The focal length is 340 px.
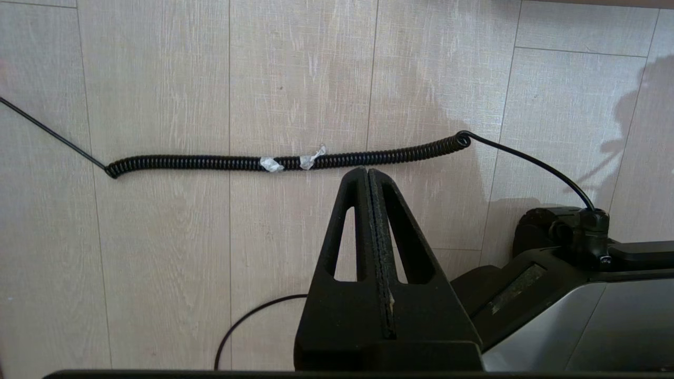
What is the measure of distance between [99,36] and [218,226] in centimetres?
26.6

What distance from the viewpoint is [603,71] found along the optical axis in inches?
16.88

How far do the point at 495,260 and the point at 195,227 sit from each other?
42.4 cm

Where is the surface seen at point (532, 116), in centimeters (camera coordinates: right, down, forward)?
(25.1, -10.1, 43.9)

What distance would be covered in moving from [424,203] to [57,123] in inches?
18.83

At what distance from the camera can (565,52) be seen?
422 millimetres

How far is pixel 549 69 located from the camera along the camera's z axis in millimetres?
426

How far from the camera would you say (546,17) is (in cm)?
41.2

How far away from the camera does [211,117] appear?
42.5 centimetres

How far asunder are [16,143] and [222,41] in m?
0.29

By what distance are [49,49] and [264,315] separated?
0.43 m

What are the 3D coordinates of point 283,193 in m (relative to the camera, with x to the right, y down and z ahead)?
(-0.071, -0.001, 0.449)

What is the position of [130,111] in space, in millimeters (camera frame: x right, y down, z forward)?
(-256, -103, 420)

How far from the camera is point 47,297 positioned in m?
0.48

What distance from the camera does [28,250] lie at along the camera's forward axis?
0.46m

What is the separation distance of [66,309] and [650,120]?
838mm

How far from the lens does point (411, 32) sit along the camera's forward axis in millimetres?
410

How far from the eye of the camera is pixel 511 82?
428 millimetres
